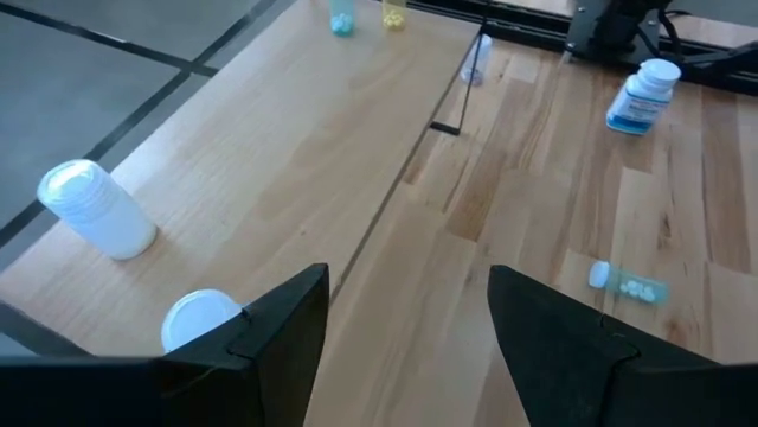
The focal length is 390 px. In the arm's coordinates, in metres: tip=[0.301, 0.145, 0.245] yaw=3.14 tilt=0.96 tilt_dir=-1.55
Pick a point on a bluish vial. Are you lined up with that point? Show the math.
Bluish vial: pixel (341, 18)
Spot straight below the gripper: (403, 417)
Error right in the image ≈ -0.052 m
Error up in the image ≈ 0.319 m
Image right, in the arm's axes = (cos(yaw), sin(yaw)) = (cos(3.14), sin(3.14)) = (-1.000, 0.002)
Image up, in the arm's axes = (-sin(yaw), cos(yaw)) = (-0.002, -1.000)
Move = error right × image right + error up × image up = -0.052 × (-1.000, 0.002) + 0.319 × (-0.002, -1.000) = (0.051, -0.319) m
New position = tip + move = (0.301, 0.145) + (0.051, -0.319) = (0.352, -0.174) m
Distance to move = √(0.051² + (-0.319)²) = 0.323 m
Lined up (within 0.02 m)? 0.323 ≥ 0.02, so no
